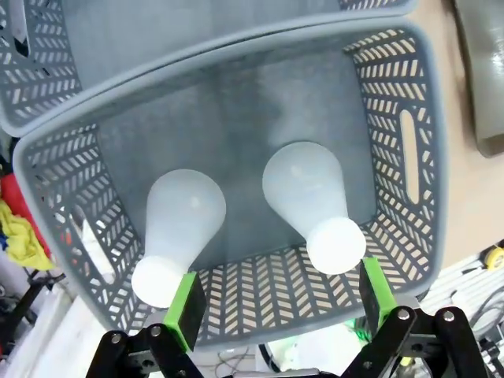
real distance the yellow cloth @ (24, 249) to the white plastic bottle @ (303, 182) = 54.4 in
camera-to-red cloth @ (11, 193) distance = 38.8 in
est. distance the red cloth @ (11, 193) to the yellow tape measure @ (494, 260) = 70.2 in
